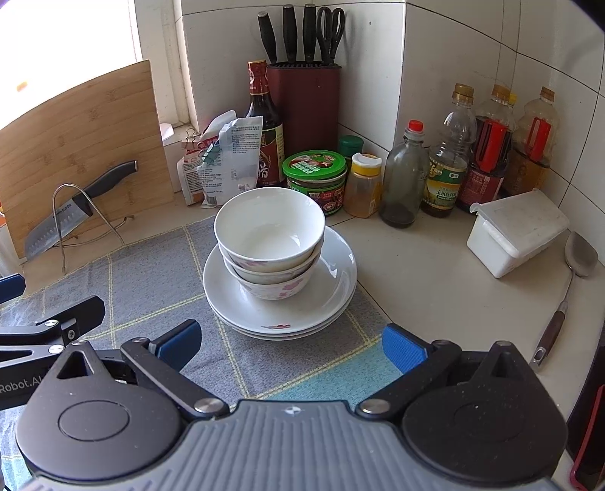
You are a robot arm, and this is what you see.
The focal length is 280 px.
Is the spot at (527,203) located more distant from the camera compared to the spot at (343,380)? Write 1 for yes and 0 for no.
1
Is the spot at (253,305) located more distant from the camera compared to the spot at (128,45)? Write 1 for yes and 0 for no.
0
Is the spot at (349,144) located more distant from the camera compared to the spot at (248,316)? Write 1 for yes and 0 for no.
1
